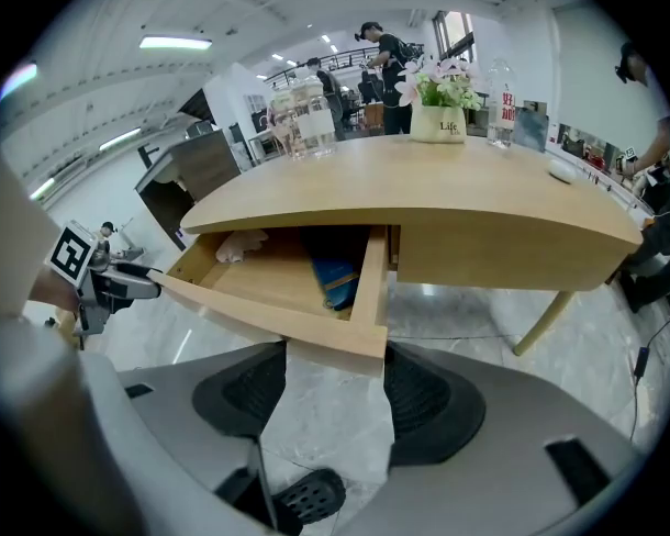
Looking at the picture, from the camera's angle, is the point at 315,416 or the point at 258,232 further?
the point at 315,416

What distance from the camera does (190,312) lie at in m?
0.714

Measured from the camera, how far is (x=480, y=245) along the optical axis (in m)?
0.114

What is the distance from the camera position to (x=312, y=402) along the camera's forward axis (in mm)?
381

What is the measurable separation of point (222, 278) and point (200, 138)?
1.174m

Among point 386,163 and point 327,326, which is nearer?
point 327,326

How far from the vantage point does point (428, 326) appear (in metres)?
0.452

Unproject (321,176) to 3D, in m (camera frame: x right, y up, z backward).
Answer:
(-0.018, 0.124, -0.207)

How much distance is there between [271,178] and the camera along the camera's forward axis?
28.0 centimetres

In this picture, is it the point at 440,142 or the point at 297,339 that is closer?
the point at 297,339

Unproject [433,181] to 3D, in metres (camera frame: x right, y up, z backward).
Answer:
(0.093, 0.081, -0.133)

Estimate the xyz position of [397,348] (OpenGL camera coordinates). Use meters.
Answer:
(0.032, -0.042, -0.078)

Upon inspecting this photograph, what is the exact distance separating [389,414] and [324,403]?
0.170 metres

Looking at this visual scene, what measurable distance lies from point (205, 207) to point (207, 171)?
913mm

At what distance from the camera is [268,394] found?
7.0cm

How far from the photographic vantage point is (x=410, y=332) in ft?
1.503

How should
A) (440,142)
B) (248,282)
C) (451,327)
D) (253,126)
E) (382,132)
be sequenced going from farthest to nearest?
(253,126) → (382,132) → (451,327) → (440,142) → (248,282)

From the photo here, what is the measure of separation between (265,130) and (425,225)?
14.301ft

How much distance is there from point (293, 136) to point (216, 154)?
3.114 feet

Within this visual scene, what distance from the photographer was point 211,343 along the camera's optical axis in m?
0.566

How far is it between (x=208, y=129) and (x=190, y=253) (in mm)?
5888

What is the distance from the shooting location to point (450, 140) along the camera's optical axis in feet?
0.817

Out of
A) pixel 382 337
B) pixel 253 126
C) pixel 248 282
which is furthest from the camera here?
pixel 253 126
